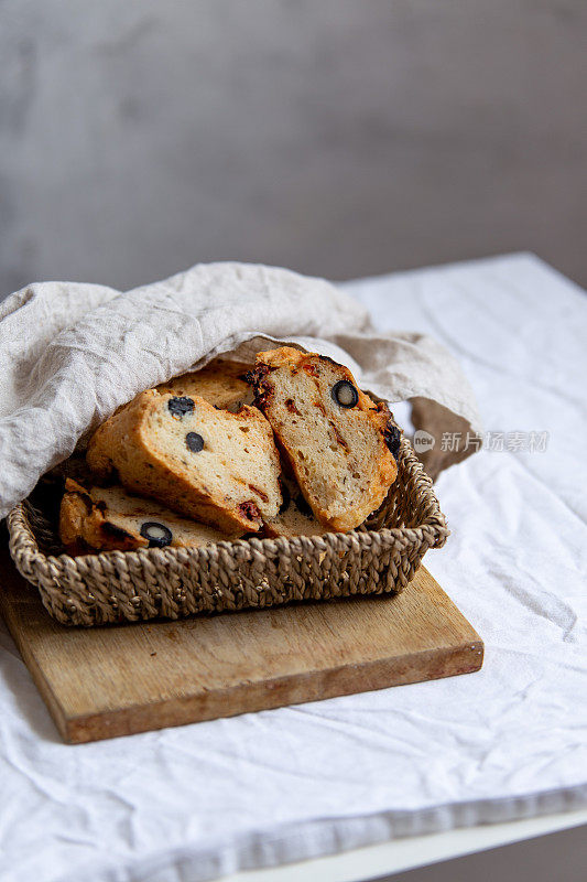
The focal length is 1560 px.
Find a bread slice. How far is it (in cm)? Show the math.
Position in the image: (192, 458)
Opposite edges: (99, 429), (278, 486)
Apparent span = sqrt((278 - 99)**2 + (486 - 429)**2) = 188 px
Real span ~ 10.7 cm
Depth = focal length * real span / apparent span = 1560 * 10.7 / 188 = 88.8 cm
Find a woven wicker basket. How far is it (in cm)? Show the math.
Position in the image: (232, 562)
Opposite edges: (28, 579), (444, 539)
Apparent span = sqrt((444 - 28)**2 + (579 - 539)**2) = 418 px
Real span ~ 23.3 cm
Depth = focal length * real span / apparent span = 1560 * 23.3 / 418 = 87.0 cm
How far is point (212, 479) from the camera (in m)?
0.88
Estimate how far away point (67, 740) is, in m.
0.82
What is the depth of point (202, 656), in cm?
85.8
